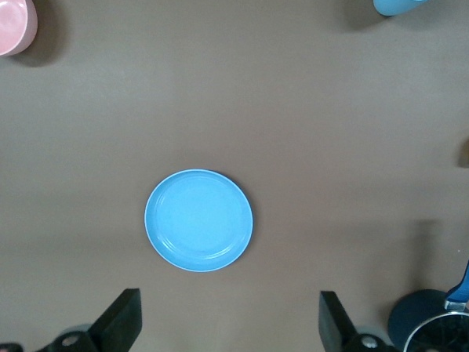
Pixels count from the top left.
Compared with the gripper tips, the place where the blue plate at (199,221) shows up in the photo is higher.
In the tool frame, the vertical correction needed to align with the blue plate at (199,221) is 2 inches down.
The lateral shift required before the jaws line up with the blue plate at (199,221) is 3 inches to the left.
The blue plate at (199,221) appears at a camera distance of 23 inches.
